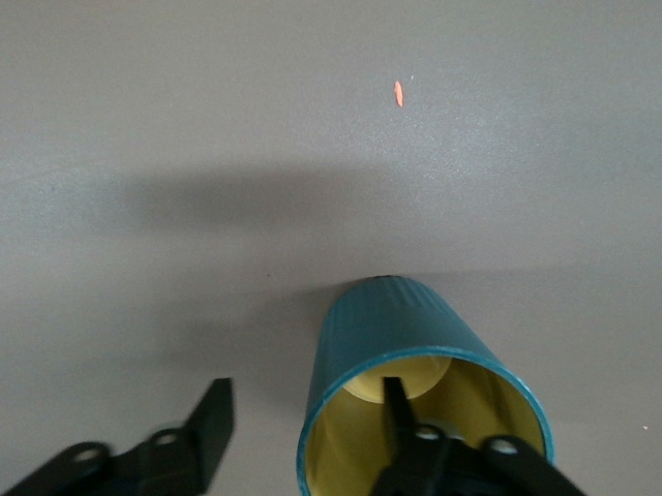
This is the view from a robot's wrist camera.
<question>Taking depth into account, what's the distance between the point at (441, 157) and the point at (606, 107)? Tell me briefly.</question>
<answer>roughly 84 mm</answer>
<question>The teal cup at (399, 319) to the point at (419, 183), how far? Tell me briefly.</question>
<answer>Somewhere around 84 mm.</answer>
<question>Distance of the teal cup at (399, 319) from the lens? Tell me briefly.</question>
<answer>147 mm, roughly.</answer>
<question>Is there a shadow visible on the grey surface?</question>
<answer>Yes, a shadow is visible on the grey surface.</answer>
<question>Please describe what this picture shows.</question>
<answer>The picture shows a blue cup with a yellow interior lying on its side on a plain grey surface, with two black gripper fingers at the bottom edge and a tiny orange fragment farther away.</answer>
